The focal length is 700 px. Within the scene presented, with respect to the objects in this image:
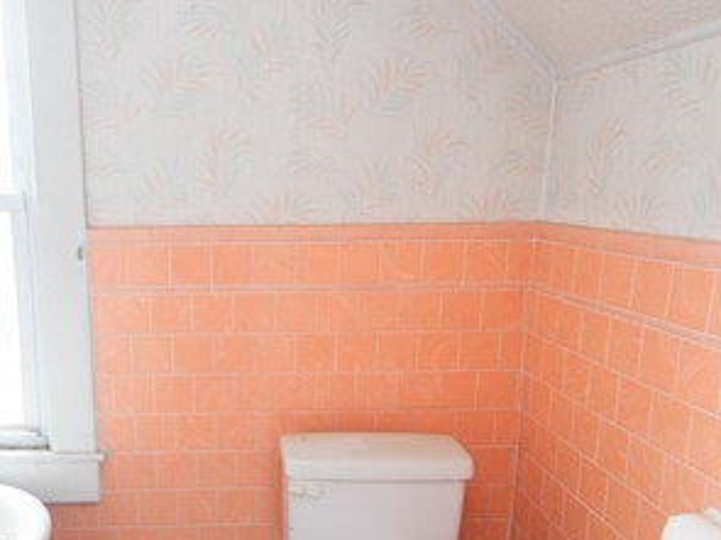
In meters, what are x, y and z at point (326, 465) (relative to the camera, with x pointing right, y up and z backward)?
(-0.09, -0.50, -1.74)

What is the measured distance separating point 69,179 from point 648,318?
4.53 ft

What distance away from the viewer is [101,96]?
1.74 m

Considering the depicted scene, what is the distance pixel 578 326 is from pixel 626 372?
0.69 feet

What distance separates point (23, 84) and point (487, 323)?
142 centimetres

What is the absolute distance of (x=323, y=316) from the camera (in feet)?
6.36

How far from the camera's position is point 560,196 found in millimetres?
1972

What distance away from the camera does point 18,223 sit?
1.79m

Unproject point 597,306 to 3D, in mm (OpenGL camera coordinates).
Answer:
(532, -96, -1779)

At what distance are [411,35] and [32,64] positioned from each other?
3.15 feet

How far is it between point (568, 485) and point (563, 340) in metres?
0.37

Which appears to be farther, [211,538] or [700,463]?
[211,538]

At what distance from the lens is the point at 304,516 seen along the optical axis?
1.74 m

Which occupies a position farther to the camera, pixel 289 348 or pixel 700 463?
pixel 289 348

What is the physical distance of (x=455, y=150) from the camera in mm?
1980

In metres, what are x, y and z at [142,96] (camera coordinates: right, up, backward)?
(-0.56, 0.44, -1.76)

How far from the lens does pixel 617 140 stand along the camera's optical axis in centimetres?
175

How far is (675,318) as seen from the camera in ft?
5.03

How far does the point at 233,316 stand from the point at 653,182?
101 cm

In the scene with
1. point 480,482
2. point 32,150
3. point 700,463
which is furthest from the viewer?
point 480,482

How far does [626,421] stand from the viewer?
166cm

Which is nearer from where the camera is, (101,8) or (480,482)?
(101,8)

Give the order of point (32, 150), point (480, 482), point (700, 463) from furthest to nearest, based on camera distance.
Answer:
point (480, 482)
point (32, 150)
point (700, 463)
